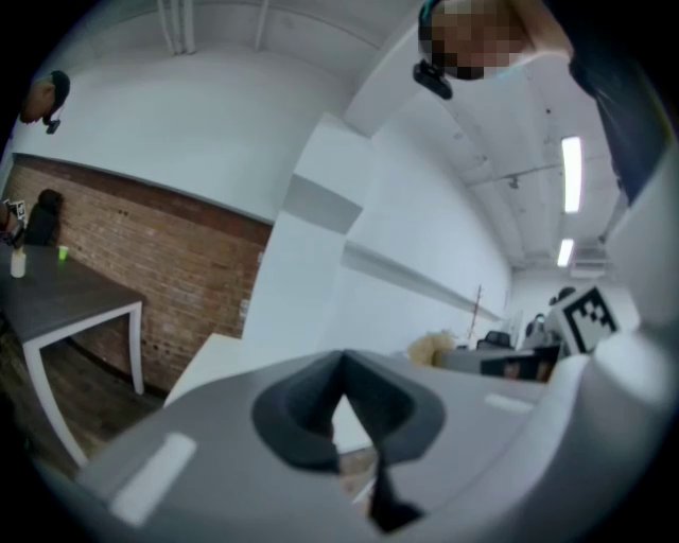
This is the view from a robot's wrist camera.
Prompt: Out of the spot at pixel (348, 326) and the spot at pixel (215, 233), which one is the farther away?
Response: spot at pixel (348, 326)

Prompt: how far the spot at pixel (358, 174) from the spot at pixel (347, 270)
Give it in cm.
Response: 65.1

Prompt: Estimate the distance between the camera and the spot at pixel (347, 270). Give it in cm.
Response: 117.5

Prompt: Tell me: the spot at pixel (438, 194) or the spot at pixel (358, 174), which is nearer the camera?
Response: spot at pixel (358, 174)

